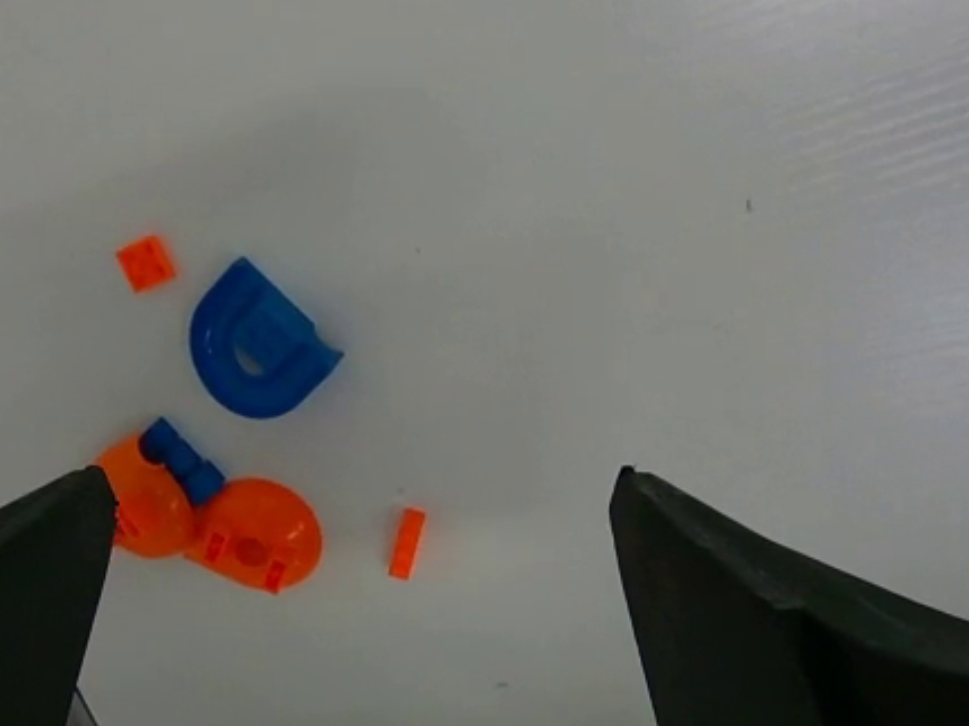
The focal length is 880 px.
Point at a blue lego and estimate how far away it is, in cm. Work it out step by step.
Location: (261, 358)
Endpoints: (203, 299), (303, 400)
Span in pixels = sqrt((303 - 203)^2 + (400 - 299)^2) = 142 px
True span: about 4.7 cm
Distance = focal length * true span / span in pixels = 880 * 4.7 / 142 = 29.1 cm
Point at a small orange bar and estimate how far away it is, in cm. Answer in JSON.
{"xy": [412, 527], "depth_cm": 31.3}
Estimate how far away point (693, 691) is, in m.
0.11
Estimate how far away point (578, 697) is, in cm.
32.9
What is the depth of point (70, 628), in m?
0.13
